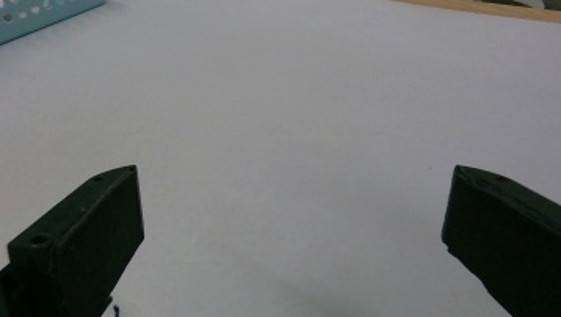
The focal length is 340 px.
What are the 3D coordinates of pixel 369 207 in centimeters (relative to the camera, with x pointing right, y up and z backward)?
(4.4, -2.5, -17.2)

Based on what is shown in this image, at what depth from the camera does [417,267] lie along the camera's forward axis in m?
0.15

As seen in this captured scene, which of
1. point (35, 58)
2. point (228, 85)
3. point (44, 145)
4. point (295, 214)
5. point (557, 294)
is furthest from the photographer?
point (35, 58)

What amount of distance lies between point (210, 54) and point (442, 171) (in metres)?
0.21

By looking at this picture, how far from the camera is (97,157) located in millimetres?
206

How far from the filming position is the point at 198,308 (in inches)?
5.37

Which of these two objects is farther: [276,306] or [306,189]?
[306,189]

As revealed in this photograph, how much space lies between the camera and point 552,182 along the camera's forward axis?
17.9cm

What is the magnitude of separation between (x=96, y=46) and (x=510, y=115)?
35.5cm

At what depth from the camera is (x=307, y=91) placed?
251 mm

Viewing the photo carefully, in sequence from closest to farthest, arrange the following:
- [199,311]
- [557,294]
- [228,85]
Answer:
1. [557,294]
2. [199,311]
3. [228,85]

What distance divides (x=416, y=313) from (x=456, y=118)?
0.444ft

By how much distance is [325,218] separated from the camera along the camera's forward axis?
16.7 cm

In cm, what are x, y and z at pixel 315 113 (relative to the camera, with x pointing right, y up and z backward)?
(2.3, 3.0, -23.0)

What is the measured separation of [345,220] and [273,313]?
5.6 centimetres

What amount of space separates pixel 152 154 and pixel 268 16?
0.735ft

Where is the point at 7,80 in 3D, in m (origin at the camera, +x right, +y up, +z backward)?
(-0.241, 0.068, -0.283)

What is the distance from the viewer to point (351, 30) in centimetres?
32.3

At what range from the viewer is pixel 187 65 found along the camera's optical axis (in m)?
0.29

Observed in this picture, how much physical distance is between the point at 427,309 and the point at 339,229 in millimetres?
47

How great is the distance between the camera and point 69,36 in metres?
0.35

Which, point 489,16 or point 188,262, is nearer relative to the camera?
point 188,262

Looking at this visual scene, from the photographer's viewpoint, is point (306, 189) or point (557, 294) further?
point (306, 189)
